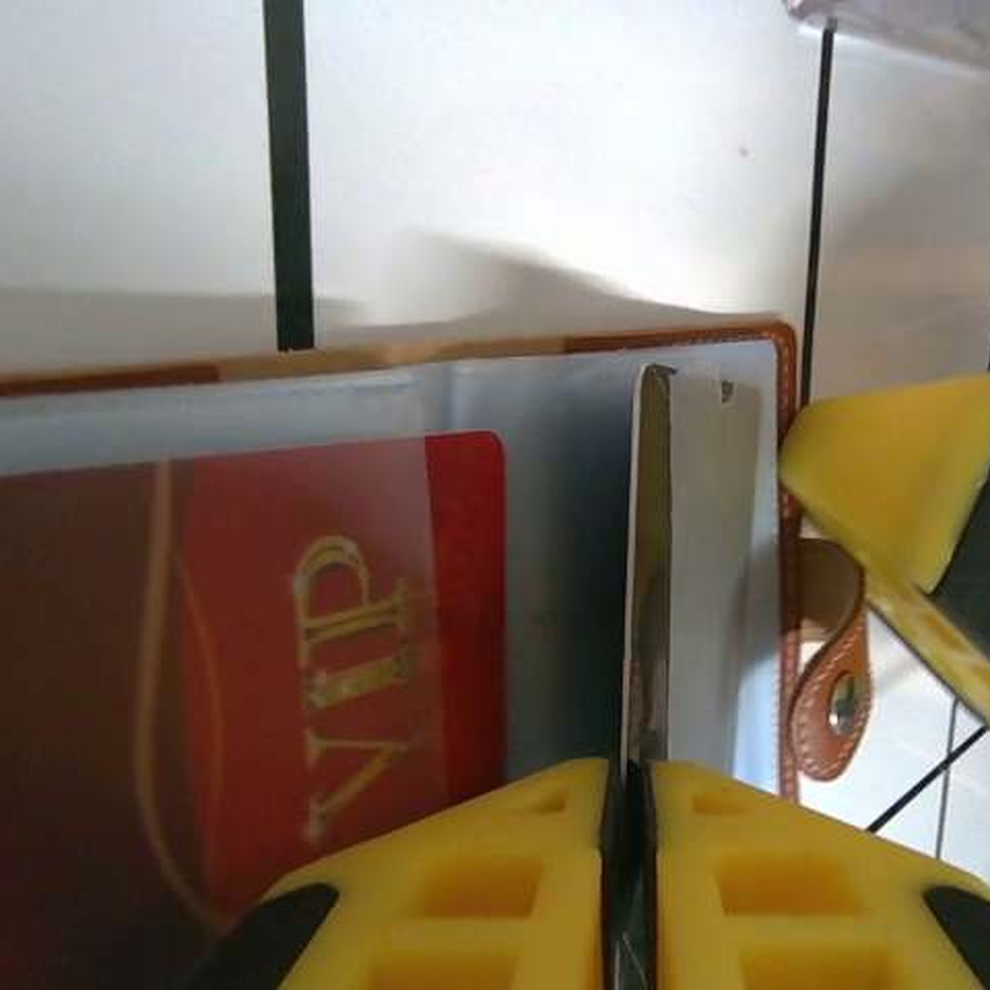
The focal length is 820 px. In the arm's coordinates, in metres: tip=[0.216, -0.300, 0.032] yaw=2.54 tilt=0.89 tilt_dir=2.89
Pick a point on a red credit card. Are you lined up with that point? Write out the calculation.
Red credit card: at (275, 621)
Spot straight below the gripper: (528, 748)
Gap right in the image ≈ -0.031 m
Gap up in the image ≈ 0.026 m
Image right, in the arm's axes = (cos(yaw), sin(yaw)) = (cos(2.54), sin(2.54)) = (-0.824, 0.566)
Image up, in the arm's axes = (-sin(yaw), cos(yaw)) = (-0.566, -0.824)
Move = gap right * image right + gap up * image up = -0.031 * (-0.824, 0.566) + 0.026 * (-0.566, -0.824) = (0.011, -0.039) m
New position = tip + move = (0.216, -0.300) + (0.011, -0.039) = (0.227, -0.339) m
Distance to move = sqrt(0.011^2 + (-0.039)^2) = 0.041 m
Lined up (within 0.02 m)? 0.041 >= 0.02, so no
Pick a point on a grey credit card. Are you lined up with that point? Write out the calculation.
Grey credit card: at (644, 559)
Spot straight below the gripper: (528, 748)
Gap right in the image ≈ 0.009 m
Gap up in the image ≈ 0.026 m
Image right, in the arm's axes = (cos(yaw), sin(yaw)) = (cos(2.54), sin(2.54)) = (-0.824, 0.566)
Image up, in the arm's axes = (-sin(yaw), cos(yaw)) = (-0.566, -0.824)
Move = gap right * image right + gap up * image up = 0.009 * (-0.824, 0.566) + 0.026 * (-0.566, -0.824) = (-0.022, -0.016) m
New position = tip + move = (0.216, -0.300) + (-0.022, -0.016) = (0.194, -0.316) m
Distance to move = sqrt((-0.022)^2 + (-0.016)^2) = 0.027 m
Lined up (within 0.02 m)? 0.027 >= 0.02, so no
